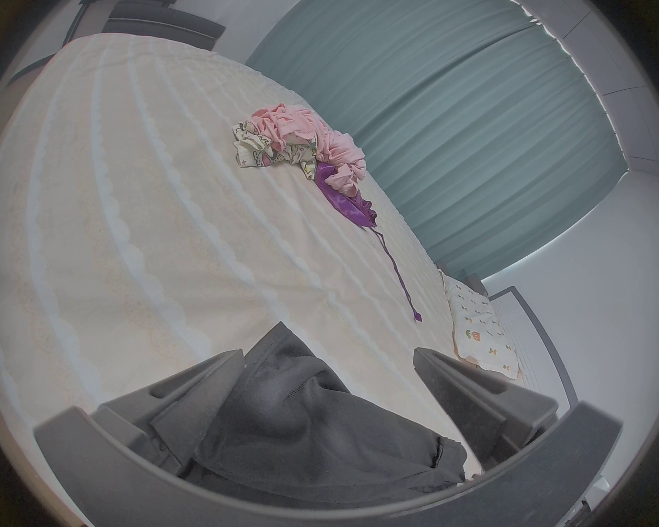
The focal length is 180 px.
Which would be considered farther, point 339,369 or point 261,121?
point 261,121

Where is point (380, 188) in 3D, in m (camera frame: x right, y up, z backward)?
(0.317, 0.468, -1.077)

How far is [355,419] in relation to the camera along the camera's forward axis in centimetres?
15.5

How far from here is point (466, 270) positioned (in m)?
1.427

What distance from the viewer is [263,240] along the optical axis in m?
0.212

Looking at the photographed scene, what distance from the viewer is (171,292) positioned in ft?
0.369

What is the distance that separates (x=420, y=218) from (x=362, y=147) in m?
0.762

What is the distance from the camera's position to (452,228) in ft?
4.367

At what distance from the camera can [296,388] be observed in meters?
0.136

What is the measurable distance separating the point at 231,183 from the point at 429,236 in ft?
5.179

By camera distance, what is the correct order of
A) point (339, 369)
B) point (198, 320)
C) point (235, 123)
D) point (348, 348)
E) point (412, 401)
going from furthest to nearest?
point (235, 123) > point (412, 401) > point (348, 348) > point (339, 369) > point (198, 320)

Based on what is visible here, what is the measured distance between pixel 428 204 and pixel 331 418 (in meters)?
1.570

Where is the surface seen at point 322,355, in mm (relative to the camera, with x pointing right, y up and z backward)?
(-8, -102, -189)

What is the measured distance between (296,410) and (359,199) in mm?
506

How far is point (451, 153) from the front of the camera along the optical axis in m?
1.096

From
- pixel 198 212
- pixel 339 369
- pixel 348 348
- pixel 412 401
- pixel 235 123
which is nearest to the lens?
pixel 198 212

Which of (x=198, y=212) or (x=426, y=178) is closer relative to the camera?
(x=198, y=212)

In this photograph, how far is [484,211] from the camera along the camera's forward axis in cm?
116.2

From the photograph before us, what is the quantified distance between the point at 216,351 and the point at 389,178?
157.7 centimetres

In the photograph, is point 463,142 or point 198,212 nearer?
point 198,212

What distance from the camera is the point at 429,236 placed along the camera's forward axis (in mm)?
1442

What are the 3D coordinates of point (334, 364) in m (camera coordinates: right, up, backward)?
(0.006, -0.117, -0.196)

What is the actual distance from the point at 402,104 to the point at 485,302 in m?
1.559
